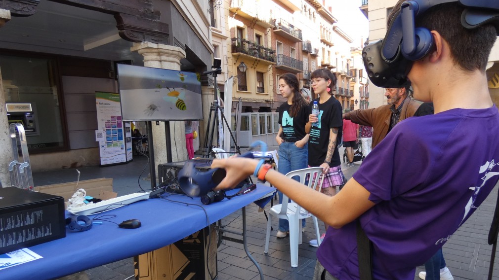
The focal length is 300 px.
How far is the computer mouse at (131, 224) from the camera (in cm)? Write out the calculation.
Edges: (118, 224), (141, 224)
Physical size ≈ 14.0 cm
Apparent size = 141 - 118 = 23 px
Distance = focal length · physical size / apparent size = 300 · 14.0 / 23 = 182.6 cm
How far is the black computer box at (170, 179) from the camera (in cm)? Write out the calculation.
Edges: (172, 162), (172, 193)
Physical size ≈ 28.2 cm
Apparent size = 193 - 162 = 31 px
Distance = focal length · physical size / apparent size = 300 · 28.2 / 31 = 272.9 cm
